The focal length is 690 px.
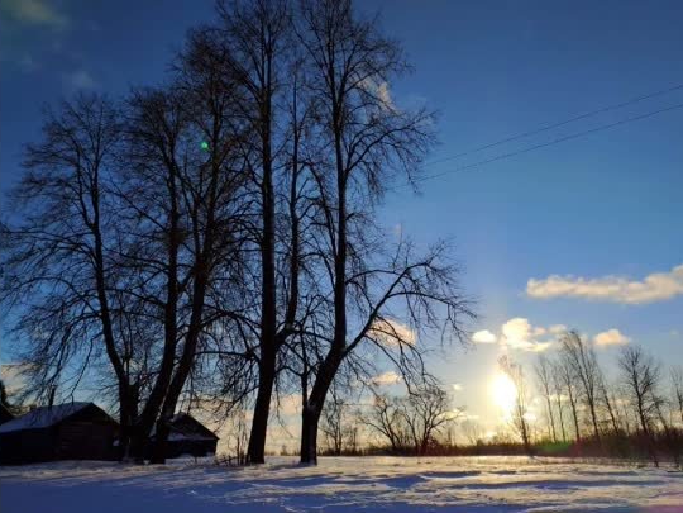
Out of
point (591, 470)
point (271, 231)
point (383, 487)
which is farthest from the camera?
point (271, 231)

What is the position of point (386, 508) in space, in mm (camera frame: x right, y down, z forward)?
(232, 1302, 3549)

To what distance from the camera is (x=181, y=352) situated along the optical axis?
7.74 m

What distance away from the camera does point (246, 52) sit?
7.98m

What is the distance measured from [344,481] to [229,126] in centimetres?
462

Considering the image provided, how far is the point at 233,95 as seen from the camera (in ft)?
26.1

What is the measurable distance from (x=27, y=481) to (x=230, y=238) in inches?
123

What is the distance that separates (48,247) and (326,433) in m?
4.01

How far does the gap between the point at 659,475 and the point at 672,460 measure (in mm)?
1822

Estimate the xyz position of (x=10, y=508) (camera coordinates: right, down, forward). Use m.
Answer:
(-2.11, 1.60, 4.42)

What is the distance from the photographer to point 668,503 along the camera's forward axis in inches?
138

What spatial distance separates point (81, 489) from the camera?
493 centimetres

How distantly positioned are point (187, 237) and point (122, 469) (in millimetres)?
2556

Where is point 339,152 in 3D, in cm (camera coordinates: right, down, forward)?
(-2, -119, 785)

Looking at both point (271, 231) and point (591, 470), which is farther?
point (271, 231)

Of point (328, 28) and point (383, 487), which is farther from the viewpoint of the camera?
point (328, 28)

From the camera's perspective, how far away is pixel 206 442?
9.19m

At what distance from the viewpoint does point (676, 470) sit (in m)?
5.04

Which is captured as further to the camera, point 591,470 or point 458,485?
point 591,470

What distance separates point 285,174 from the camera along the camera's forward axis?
783 cm

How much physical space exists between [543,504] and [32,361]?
6.27 metres

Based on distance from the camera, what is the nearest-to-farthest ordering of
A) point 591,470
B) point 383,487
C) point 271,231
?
point 383,487, point 591,470, point 271,231

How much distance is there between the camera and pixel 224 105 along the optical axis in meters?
7.97
